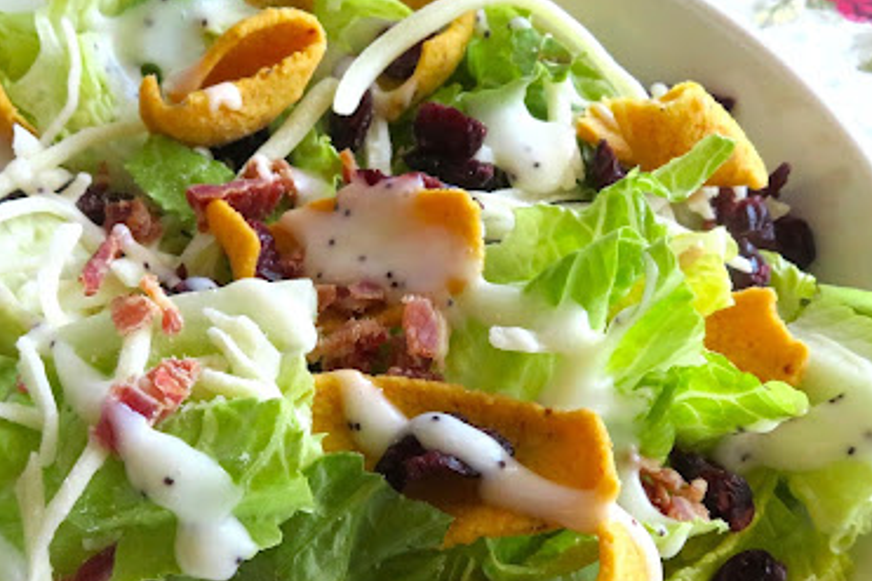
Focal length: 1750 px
Whats the length of the bacon bit at pixel 149,396
[cm]
Answer: 1.6 centimeters
Grasp planning: width of the yellow corn chip at pixel 511,419, in cm?
Answer: 2.0 centimeters
How much is the distance from the yellow corn chip at pixel 511,419 to the salad in bowl at pixel 302,412, in cm?
Answer: 2.8 centimeters
